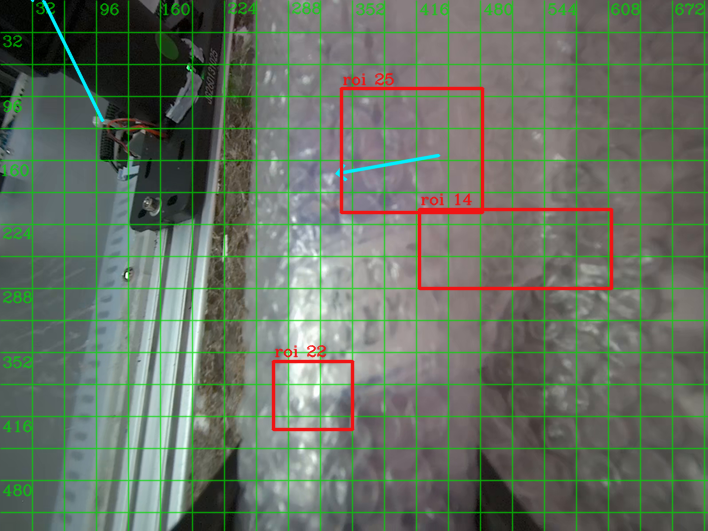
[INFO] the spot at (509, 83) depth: 11.6 cm
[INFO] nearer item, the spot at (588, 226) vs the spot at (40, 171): The spot at (588, 226)
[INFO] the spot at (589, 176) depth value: 9.7 cm
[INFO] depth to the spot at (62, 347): 24.0 cm
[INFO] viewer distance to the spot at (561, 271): 9.5 cm
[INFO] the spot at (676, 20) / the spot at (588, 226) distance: 6.7 cm
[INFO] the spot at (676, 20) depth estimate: 9.5 cm
